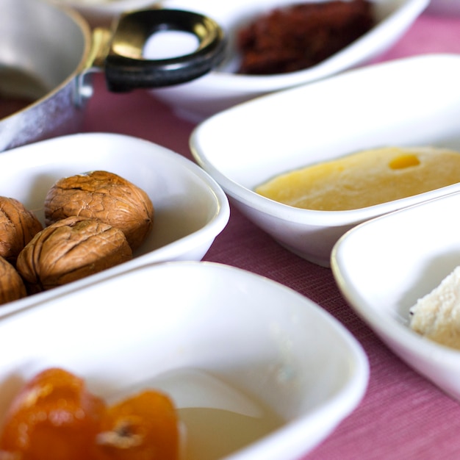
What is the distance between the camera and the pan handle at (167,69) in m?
0.406 m
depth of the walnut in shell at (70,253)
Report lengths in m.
0.338 m
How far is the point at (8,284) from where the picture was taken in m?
0.332 m
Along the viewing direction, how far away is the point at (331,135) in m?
0.454 m
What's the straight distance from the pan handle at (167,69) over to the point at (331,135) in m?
0.091 m
